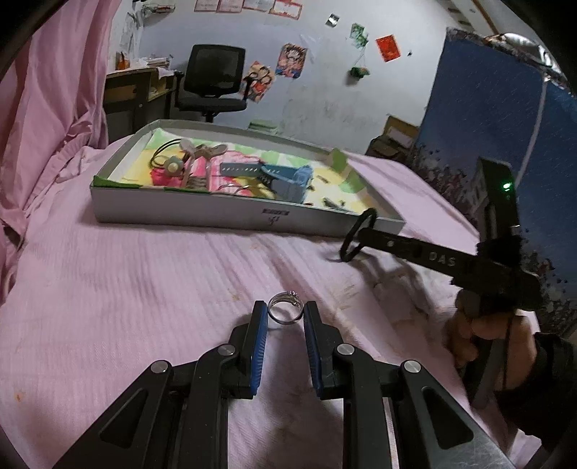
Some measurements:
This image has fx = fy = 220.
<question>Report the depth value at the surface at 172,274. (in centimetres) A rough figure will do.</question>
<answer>13 centimetres</answer>
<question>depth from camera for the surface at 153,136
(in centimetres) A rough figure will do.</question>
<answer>27 centimetres</answer>
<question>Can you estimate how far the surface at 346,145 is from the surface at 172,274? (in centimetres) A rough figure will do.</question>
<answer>268 centimetres</answer>
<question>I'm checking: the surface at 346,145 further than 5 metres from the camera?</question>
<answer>No</answer>
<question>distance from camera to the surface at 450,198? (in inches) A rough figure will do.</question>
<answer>39 inches</answer>
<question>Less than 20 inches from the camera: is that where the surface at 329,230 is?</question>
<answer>Yes</answer>
